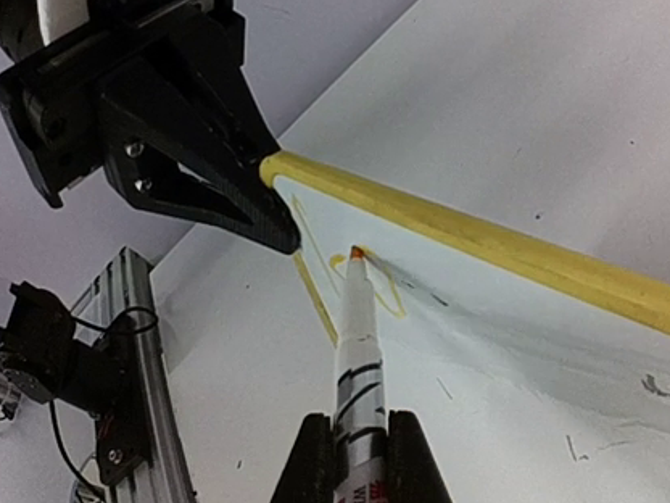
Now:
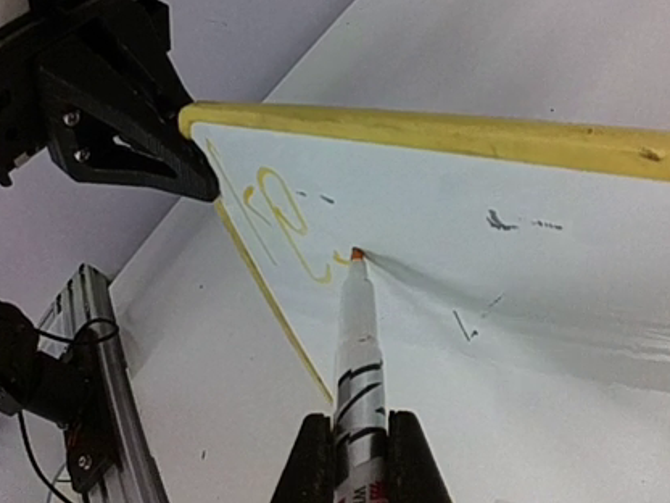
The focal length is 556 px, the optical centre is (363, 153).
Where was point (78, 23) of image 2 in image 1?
[139, 45]
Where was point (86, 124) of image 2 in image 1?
[150, 155]
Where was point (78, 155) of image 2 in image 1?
[139, 185]
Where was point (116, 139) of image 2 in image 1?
[182, 166]
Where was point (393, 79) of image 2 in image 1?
[462, 88]
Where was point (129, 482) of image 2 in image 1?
[159, 480]
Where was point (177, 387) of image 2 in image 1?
[216, 389]
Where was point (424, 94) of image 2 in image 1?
[494, 108]
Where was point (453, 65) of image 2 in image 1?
[527, 79]
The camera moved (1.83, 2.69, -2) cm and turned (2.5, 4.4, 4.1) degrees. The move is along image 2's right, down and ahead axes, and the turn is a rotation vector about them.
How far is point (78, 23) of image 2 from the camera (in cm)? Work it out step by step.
Same point in image 1: (139, 45)
Lens distortion: too large to triangulate
Estimated depth: about 19.1 cm
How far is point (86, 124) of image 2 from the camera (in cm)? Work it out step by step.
Same point in image 1: (150, 155)
Lens distortion: too large to triangulate
Estimated depth: about 20.0 cm
